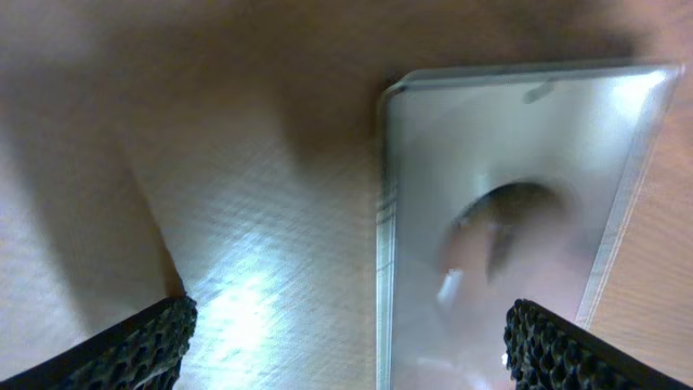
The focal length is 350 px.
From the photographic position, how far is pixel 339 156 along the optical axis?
89mm

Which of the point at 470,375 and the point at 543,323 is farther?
the point at 470,375

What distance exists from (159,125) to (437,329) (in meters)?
0.10

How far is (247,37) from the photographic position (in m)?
0.07

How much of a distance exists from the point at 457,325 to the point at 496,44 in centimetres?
8.8

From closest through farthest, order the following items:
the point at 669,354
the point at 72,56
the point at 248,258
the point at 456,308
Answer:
the point at 72,56
the point at 248,258
the point at 456,308
the point at 669,354

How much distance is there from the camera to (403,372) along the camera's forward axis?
0.12m

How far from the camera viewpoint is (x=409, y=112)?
88 mm

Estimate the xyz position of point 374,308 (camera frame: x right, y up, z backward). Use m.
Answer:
(0.008, -0.036, -0.112)

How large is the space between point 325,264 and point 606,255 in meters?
0.11

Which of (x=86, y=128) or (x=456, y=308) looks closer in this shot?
(x=86, y=128)

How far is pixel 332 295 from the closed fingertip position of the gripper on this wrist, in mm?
13

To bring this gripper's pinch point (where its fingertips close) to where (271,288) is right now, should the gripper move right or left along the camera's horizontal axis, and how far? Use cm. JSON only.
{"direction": "left", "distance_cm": 2.1}

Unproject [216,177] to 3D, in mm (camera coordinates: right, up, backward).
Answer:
(-31, 4, -83)

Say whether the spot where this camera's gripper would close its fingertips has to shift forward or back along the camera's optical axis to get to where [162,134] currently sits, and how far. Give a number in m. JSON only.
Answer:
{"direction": "back", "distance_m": 0.019}

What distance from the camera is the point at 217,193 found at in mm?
85

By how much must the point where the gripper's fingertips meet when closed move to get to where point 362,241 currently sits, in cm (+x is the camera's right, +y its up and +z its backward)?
(0.5, 2.1, -0.6)

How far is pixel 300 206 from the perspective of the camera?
0.09 meters

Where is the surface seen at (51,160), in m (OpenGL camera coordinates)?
(-0.062, 0.007, -0.073)

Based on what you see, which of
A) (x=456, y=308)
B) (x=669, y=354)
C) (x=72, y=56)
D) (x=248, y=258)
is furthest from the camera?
(x=669, y=354)

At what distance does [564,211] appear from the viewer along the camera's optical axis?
112 mm

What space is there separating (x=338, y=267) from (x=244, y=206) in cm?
3.3

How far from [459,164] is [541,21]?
1.59 inches

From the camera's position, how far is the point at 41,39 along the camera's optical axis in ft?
0.21

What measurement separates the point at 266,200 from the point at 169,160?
0.078 feet

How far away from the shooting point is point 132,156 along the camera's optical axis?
76mm

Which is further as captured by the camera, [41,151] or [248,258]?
[248,258]
